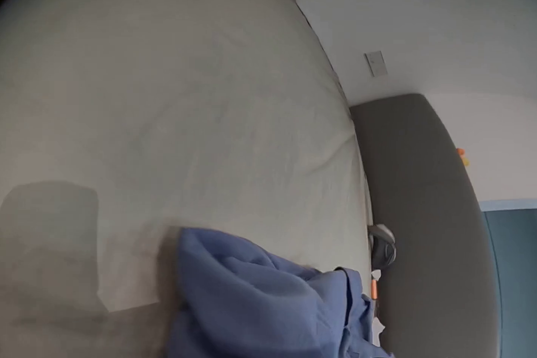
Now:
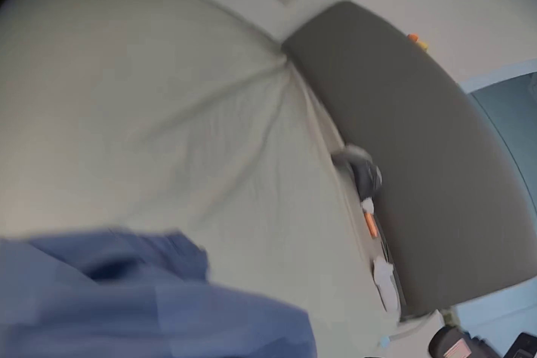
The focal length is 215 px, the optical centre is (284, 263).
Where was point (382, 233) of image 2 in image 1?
[378, 299]
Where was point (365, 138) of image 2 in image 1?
[393, 222]
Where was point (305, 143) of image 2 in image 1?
[358, 211]
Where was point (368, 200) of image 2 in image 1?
[377, 270]
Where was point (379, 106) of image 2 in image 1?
[412, 198]
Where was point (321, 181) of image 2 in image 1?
[361, 246]
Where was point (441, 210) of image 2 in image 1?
[431, 296]
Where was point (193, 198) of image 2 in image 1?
[324, 234]
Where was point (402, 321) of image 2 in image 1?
out of view
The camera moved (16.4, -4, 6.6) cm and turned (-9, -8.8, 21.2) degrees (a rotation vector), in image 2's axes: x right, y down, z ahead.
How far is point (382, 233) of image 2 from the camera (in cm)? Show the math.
Match in image 1: (378, 299)
Lens distortion: too large to triangulate
Estimated depth ≈ 62.1 cm
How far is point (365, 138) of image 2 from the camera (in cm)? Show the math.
Match in image 1: (393, 222)
Lens distortion: too large to triangulate
Estimated depth ≈ 61.5 cm
